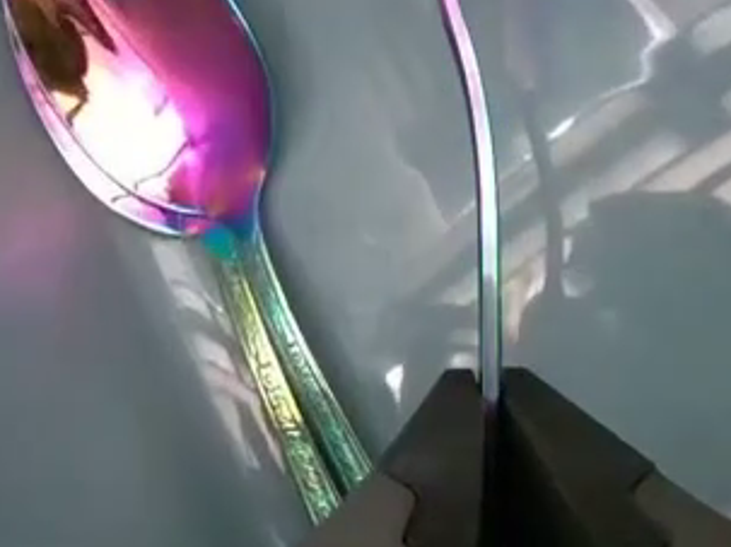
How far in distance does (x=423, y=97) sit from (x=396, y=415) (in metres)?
0.072

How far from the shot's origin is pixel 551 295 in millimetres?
169

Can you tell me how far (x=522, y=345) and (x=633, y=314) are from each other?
0.084 ft

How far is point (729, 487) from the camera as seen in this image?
6.36 inches

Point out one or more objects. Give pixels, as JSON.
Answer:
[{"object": "thin iridescent utensil", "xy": [488, 259]}, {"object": "teal handle", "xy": [261, 345]}]

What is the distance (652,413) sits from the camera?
0.164m

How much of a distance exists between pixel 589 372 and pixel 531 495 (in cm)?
9.1

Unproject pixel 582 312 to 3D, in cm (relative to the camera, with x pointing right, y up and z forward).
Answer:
(4.7, -0.8, 16.8)

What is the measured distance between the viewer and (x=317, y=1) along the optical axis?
18.1 cm

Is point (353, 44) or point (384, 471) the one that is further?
point (353, 44)

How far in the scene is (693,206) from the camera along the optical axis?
17.2 cm

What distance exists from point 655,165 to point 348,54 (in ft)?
0.245

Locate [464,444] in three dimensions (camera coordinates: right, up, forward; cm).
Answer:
(1.0, -1.7, 8.0)

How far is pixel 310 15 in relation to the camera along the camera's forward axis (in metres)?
0.181

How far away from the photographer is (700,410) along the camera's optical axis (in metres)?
0.164

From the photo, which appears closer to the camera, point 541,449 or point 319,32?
point 541,449

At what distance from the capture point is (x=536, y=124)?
176 mm
